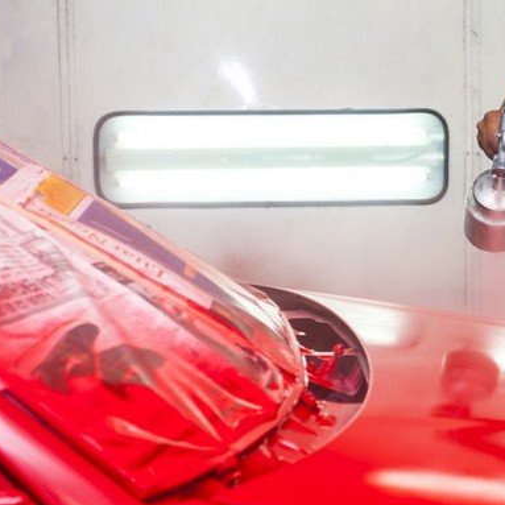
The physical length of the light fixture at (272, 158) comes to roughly 1.28 meters.
